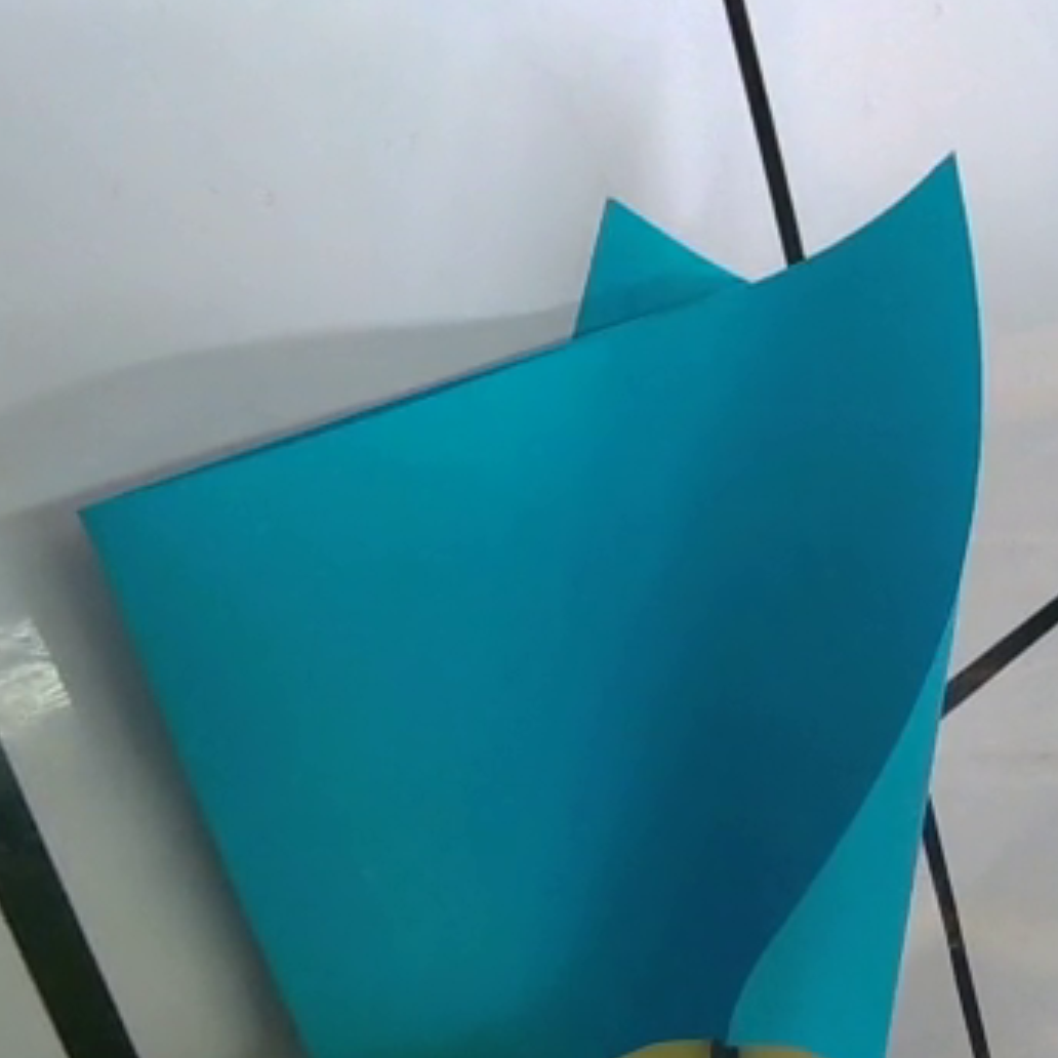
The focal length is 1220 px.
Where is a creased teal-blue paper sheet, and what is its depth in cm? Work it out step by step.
Location: (545, 659)
Endpoints: (176, 746), (953, 600)
Size in pixels = √((953 − 176)² + (746 − 600)²) = 791 px
Actual size ≈ 6.1 cm
Depth = focal length × actual size ÷ size in pixels = 1220 × 6.1 ÷ 791 = 9.4 cm
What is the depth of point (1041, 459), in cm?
18.7
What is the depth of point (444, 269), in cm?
10.4
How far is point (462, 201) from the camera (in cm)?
10.6
